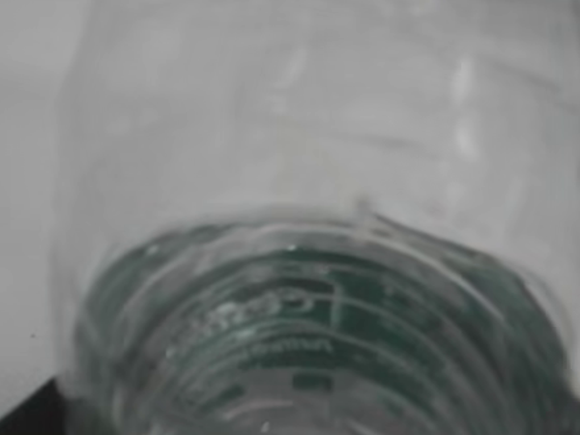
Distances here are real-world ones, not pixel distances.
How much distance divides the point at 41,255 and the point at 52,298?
25 mm

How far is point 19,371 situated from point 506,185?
0.704ft

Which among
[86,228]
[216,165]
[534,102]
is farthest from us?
[534,102]

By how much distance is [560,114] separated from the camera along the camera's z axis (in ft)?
1.196

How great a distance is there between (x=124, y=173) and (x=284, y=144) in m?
0.081

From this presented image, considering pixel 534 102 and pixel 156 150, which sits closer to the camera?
pixel 156 150

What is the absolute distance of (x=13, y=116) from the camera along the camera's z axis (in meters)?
0.332

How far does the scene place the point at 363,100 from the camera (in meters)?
0.367

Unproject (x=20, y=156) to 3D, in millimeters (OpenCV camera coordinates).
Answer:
(-124, -28, 300)

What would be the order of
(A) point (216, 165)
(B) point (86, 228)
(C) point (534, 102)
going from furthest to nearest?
(C) point (534, 102)
(A) point (216, 165)
(B) point (86, 228)

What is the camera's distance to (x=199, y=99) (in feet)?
1.184

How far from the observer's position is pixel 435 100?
0.373 metres

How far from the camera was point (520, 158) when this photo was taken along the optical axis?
321mm

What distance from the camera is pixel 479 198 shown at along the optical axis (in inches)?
11.33

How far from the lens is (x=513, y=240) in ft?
0.856

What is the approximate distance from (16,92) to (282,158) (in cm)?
15.7

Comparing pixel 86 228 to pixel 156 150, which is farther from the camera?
pixel 156 150

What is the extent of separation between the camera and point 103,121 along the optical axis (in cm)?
33.3

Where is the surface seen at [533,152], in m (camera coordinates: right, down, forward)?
(0.123, -0.033, 0.328)

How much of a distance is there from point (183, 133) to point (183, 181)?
42mm

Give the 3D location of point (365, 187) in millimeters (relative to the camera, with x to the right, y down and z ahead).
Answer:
(35, -14, 295)

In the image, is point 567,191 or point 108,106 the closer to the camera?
point 567,191

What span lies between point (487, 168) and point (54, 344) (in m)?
0.208
